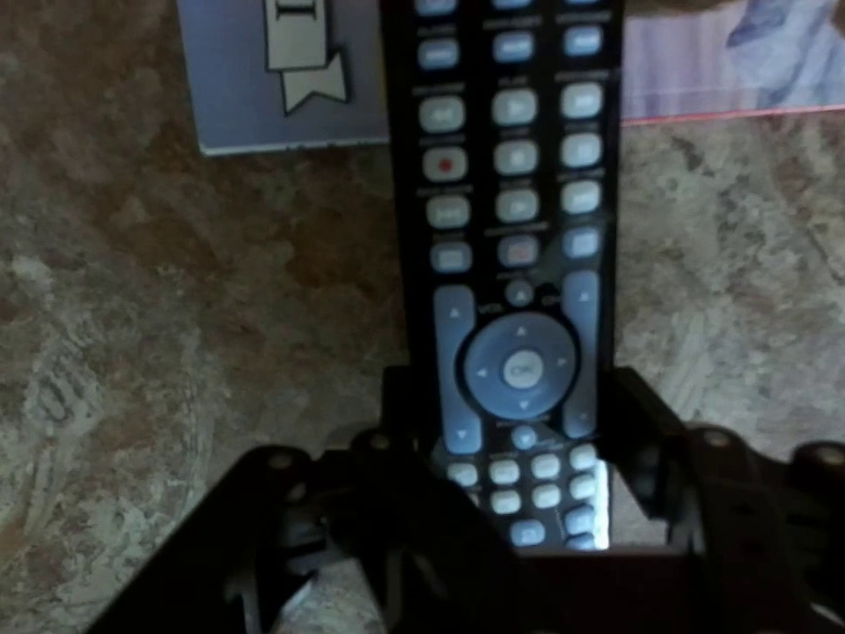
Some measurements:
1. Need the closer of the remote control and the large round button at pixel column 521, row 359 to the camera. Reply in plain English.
The nearer one is the remote control.
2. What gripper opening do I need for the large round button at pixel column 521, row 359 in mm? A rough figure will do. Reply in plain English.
Around 26 millimetres, I'd say.
